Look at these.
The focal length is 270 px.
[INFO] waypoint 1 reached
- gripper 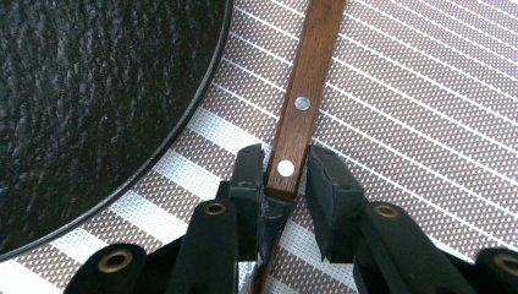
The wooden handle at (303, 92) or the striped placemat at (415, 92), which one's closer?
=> The wooden handle
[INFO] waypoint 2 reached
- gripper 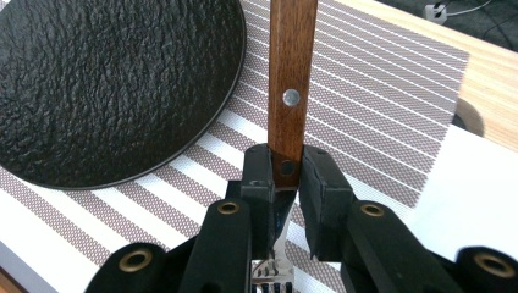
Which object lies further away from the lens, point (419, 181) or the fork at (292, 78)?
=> Point (419, 181)
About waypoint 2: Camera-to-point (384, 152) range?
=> ~0.181 meters
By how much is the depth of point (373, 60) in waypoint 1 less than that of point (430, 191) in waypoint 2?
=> 0.045 meters
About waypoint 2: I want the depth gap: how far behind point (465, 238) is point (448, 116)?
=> ~0.025 meters
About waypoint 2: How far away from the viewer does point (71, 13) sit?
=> ~0.229 meters
